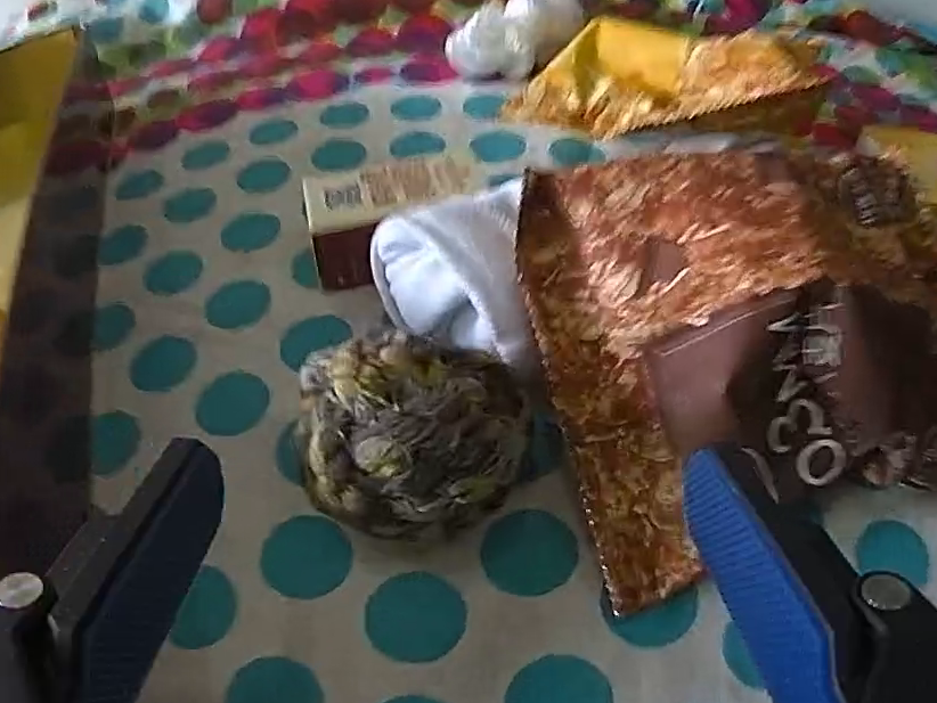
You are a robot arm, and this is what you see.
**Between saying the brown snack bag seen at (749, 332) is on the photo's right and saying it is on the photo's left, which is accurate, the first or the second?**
the first

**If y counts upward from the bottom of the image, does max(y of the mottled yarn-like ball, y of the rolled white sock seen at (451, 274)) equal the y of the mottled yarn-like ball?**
no

